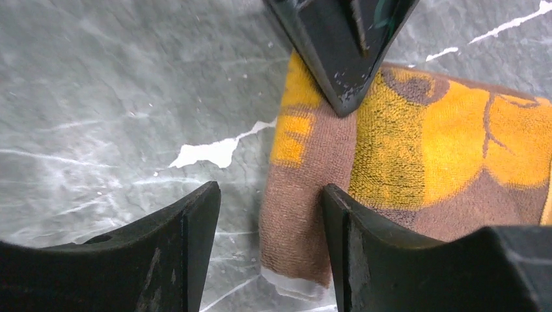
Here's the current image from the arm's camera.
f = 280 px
To be level with the towel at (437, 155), the gripper must still advance 28 millimeters.
The lateral shift required before the jaws line up with the towel is 100 millimeters to the right.
